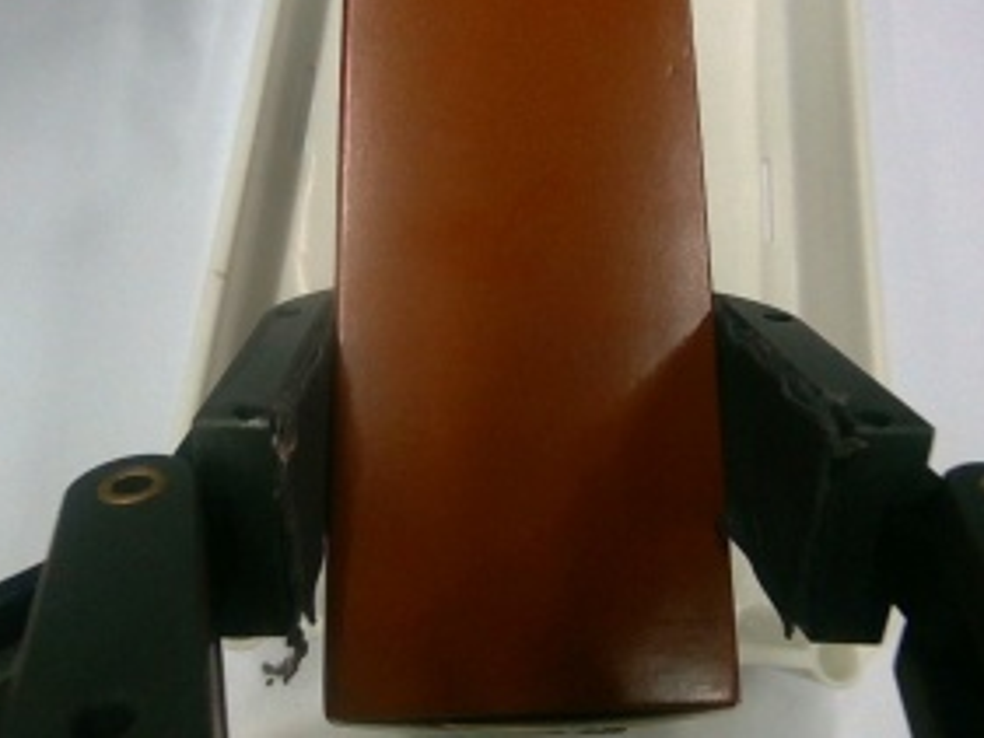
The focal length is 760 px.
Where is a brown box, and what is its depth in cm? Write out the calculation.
Position in the image: (520, 334)
Edges: (341, 309), (709, 309)
Size in the image = 709 - 341 = 368 px
True size ≈ 4.2 cm
Depth = focal length × true size / size in the image = 760 × 4.2 / 368 = 8.7 cm
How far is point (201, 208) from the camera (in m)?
0.24
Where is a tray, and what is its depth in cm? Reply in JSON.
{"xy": [800, 162], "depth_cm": 28.3}
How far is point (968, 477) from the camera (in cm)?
6.5
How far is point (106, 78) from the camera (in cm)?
24.9
